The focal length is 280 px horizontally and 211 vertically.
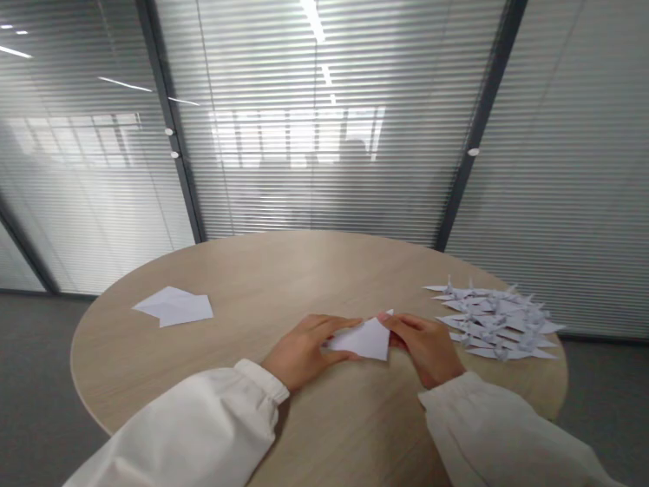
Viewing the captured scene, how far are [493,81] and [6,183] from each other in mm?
2212

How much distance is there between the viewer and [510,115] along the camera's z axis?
1.01 metres

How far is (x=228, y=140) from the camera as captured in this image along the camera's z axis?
7.73 m

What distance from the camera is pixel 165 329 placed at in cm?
42.6

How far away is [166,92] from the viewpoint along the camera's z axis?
3.264 feet

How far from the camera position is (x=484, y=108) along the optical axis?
99.0cm

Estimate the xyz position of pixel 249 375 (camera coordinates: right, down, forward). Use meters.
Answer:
(-0.079, 0.182, 0.271)

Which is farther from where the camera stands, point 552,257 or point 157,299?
point 552,257

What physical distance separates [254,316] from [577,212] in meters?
1.41

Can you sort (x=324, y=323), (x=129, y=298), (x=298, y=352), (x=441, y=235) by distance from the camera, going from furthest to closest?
(x=441, y=235), (x=129, y=298), (x=324, y=323), (x=298, y=352)

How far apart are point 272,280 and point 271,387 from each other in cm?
34.8

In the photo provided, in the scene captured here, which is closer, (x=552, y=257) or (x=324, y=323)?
(x=324, y=323)

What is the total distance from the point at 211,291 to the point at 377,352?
35.9 cm

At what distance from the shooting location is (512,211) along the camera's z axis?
1.21 metres

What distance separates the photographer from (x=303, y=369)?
0.29m

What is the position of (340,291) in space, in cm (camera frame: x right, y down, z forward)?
(2.9, 13.0, 56.6)

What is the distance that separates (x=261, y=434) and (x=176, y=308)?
33.3cm

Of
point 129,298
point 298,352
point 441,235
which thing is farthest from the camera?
point 441,235

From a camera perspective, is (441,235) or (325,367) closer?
(325,367)

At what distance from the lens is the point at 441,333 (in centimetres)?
33.4

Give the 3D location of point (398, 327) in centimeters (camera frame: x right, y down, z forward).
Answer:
(8.9, 13.8, 34.7)

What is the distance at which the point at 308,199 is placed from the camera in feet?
8.26

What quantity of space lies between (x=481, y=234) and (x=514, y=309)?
809 millimetres
